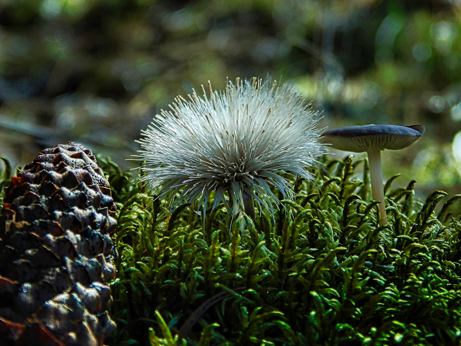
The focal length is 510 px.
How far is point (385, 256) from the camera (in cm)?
10.5
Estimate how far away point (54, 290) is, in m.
0.087
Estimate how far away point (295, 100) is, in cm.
11.4
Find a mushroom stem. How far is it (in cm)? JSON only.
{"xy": [377, 182], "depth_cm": 11.5}
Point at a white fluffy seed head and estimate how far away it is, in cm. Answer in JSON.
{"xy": [232, 144], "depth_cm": 10.7}
